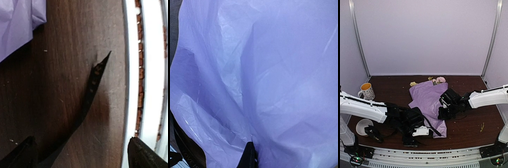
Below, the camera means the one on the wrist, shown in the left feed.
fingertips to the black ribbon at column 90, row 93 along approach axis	4.8 centimeters.
